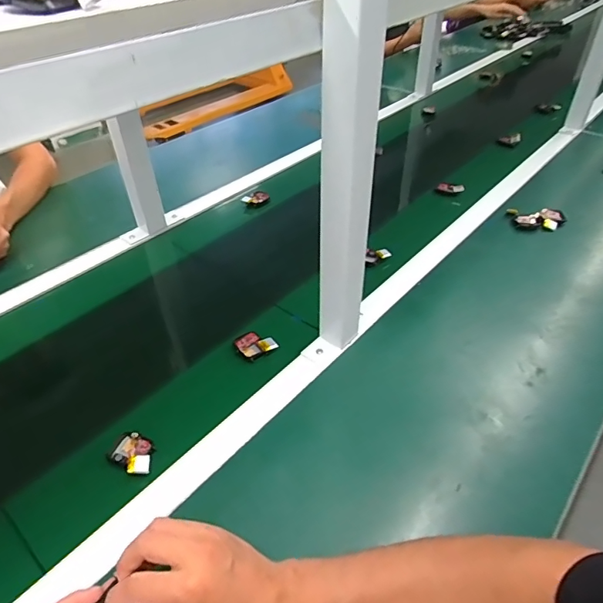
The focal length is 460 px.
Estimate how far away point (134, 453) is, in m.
0.50
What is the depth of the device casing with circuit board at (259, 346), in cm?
63.1
